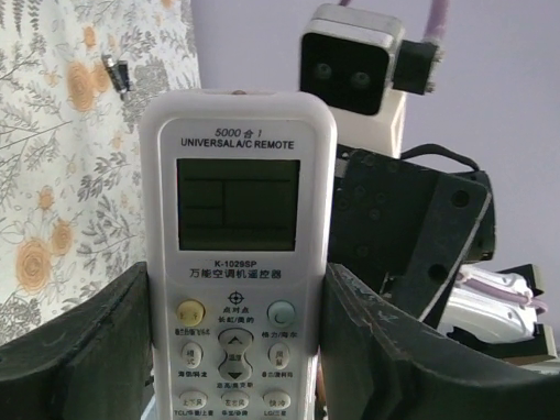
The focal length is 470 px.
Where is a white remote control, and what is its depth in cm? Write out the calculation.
Location: (238, 146)
Edge pixels: (150, 280), (322, 280)
Apparent span = 322 − 150 = 172 px
Actual span ≈ 4.7 cm
Distance from the camera = focal length × actual span / apparent span = 470 × 4.7 / 172 = 12.8 cm
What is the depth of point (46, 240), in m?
0.381
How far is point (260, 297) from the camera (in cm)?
13.0
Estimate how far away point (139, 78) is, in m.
0.559
